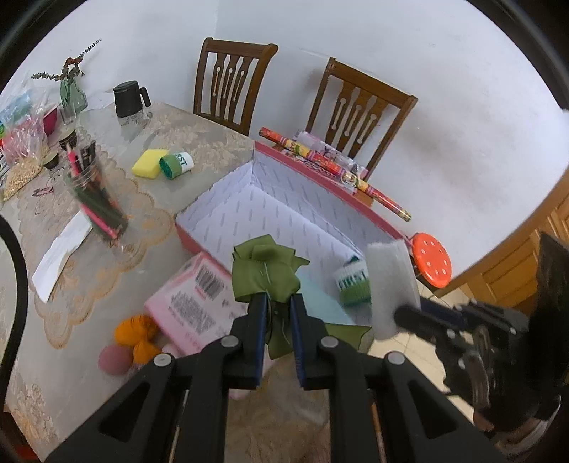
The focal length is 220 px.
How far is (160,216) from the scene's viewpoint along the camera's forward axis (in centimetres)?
31.6

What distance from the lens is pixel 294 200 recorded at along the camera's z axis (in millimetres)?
347

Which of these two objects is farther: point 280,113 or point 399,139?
point 280,113

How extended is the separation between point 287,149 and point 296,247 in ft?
2.40

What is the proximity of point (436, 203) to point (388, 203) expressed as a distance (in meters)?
0.35

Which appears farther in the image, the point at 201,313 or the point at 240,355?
the point at 201,313

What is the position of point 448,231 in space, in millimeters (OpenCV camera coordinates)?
(974, -66, 936)

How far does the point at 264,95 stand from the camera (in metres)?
1.03

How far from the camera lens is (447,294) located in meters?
1.23

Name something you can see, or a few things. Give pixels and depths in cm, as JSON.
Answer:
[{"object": "black mug", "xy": [128, 98], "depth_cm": 43.8}, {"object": "yellow sponge", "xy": [149, 164], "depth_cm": 34.1}, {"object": "green ribbon bow", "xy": [265, 271], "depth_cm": 12.7}, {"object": "open red box", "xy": [221, 242], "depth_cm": 30.4}, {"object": "pen jar", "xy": [96, 203], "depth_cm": 21.8}, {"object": "light blue cloth", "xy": [320, 303], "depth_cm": 25.3}]

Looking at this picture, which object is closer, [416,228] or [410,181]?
[410,181]

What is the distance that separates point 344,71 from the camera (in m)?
0.66

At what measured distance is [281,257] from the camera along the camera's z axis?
130mm

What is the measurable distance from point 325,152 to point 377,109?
1.016 ft

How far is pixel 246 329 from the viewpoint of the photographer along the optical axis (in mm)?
89

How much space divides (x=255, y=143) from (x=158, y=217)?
0.19m

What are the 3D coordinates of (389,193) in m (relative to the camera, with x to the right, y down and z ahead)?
(0.612, -0.267, 1.033)

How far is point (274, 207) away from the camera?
0.36 m
